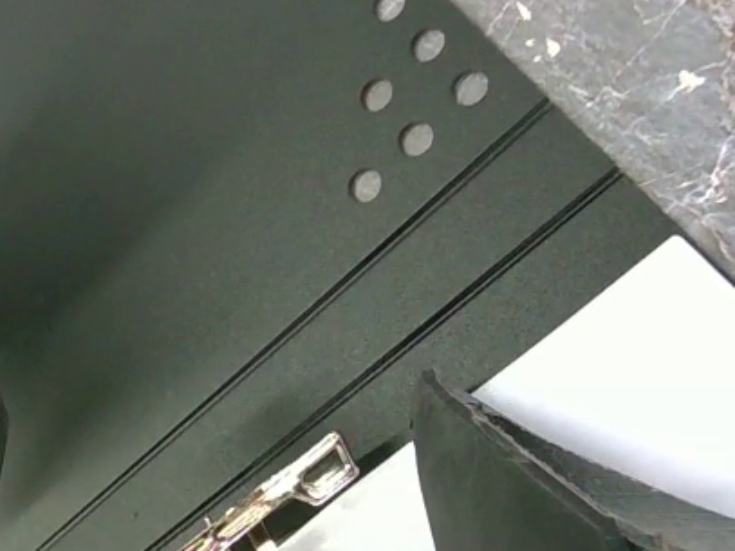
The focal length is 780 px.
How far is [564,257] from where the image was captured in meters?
0.16

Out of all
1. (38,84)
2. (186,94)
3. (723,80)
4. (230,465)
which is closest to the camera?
(723,80)

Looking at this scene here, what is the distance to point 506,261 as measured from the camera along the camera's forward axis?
164 millimetres

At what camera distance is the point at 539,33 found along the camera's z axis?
0.17m

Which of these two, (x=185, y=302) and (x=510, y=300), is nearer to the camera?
(x=510, y=300)

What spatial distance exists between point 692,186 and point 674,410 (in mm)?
40

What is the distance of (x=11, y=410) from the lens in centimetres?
21.3

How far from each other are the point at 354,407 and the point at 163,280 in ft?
0.21

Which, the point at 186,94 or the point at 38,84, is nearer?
the point at 186,94

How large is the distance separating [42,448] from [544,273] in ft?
0.46

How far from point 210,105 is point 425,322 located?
0.270 feet

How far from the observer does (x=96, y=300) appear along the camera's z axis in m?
0.21

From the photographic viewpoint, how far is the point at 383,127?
0.18 meters

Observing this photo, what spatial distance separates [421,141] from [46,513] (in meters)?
0.14

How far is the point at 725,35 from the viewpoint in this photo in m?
0.16

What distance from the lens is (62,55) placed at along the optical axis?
0.749 ft

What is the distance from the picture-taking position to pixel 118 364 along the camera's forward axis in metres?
0.20

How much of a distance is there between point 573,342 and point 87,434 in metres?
0.12

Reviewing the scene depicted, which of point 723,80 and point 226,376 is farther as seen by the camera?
point 226,376

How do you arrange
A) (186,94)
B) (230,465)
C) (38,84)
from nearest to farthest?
(230,465), (186,94), (38,84)

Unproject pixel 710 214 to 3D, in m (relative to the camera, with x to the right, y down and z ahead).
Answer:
(0.059, -0.011, 0.151)

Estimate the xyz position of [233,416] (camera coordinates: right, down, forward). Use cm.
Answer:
(-3.2, 3.4, 18.3)

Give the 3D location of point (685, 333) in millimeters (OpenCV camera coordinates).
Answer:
(54, 10, 149)
